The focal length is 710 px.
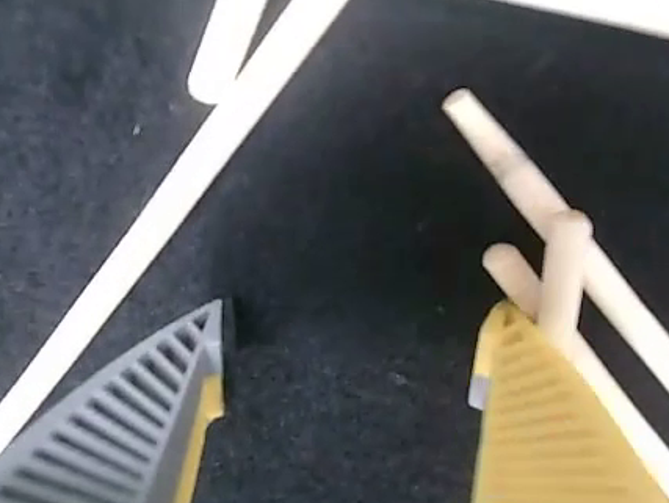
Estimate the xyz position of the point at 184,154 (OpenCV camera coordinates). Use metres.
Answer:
(-0.022, -0.014, 0.104)

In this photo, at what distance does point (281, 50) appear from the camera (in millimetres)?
96

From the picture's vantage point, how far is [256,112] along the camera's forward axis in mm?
101

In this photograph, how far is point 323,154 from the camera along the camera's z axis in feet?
0.34

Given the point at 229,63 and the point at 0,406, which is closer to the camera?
the point at 229,63

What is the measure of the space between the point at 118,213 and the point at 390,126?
0.04 m

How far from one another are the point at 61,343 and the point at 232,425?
3.5 cm

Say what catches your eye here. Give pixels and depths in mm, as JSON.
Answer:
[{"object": "slanted chopstick", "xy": [174, 213], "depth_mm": 109}]

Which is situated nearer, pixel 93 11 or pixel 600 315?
pixel 93 11

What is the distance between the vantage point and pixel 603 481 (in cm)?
9.0

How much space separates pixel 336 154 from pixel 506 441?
1.79 inches

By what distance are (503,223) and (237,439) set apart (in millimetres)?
65

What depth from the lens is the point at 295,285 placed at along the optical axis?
0.387ft

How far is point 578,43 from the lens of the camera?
0.323 feet

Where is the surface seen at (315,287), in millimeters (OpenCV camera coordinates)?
(-3, 6, 118)

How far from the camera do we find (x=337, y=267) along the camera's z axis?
11.6 cm

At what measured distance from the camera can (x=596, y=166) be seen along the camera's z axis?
0.11 meters
